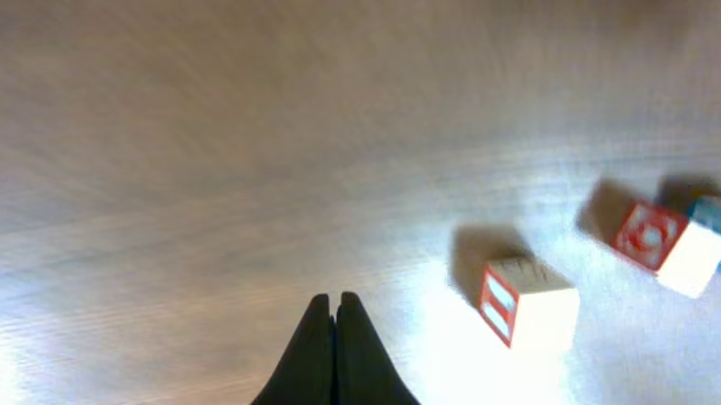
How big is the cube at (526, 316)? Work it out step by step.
Real size ≈ 4.1 cm
Endpoints: (521, 348), (536, 262)
Size in pixels = √((536 − 521)² + (348 − 262)²) = 87 px
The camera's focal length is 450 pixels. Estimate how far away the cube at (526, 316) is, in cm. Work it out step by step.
Depth = focal length × real size / size in pixels = 450 × 4.1 / 87 = 21.2 cm
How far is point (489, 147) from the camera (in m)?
0.202
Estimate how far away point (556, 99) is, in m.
0.204
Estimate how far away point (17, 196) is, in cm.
16.3
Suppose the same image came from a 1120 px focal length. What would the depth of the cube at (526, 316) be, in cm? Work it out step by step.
Depth = focal length × real size / size in pixels = 1120 × 4.1 / 87 = 52.8 cm
